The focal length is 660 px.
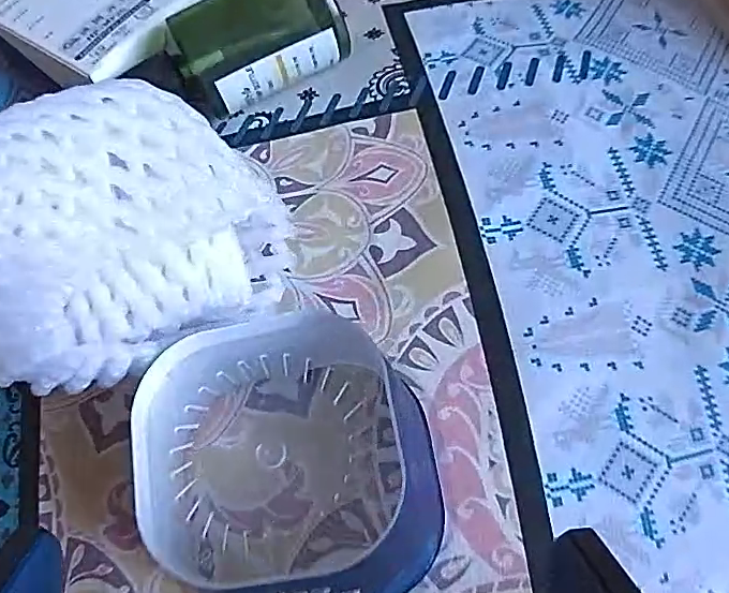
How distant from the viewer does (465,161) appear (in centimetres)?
19.7

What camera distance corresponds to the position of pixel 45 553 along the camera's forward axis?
0.088 metres

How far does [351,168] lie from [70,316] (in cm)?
10.0

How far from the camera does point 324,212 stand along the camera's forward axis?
196mm

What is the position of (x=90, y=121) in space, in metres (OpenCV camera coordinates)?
(-0.063, -0.042, 0.141)

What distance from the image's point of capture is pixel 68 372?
0.140 m

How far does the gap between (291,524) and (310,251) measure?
0.254 feet

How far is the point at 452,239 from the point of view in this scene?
184 mm

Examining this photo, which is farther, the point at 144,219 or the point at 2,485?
the point at 2,485

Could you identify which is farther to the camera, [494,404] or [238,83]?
[238,83]

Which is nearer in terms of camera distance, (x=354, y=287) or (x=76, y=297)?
(x=76, y=297)

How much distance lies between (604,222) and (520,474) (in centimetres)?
7.7

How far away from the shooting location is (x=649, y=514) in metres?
0.143

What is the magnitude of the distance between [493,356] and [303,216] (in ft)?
0.231

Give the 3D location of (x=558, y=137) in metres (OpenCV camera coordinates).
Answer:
(0.061, -0.050, 0.197)

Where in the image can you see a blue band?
(287, 459)

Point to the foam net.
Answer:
[73,234]

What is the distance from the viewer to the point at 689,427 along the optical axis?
0.152m

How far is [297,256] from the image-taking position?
7.45 inches
